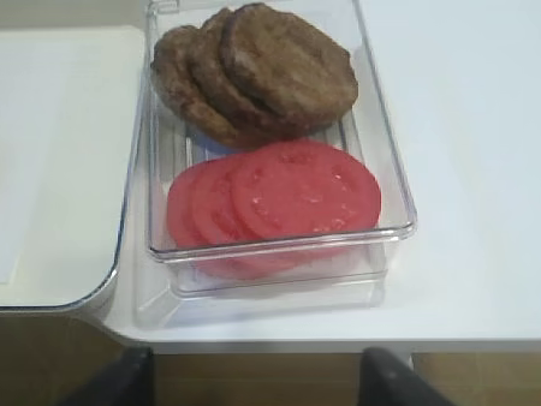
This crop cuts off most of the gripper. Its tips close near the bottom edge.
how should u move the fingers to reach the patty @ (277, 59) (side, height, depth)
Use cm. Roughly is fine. Travel 1 cm to the right, 6 cm up and 26 cm forward.
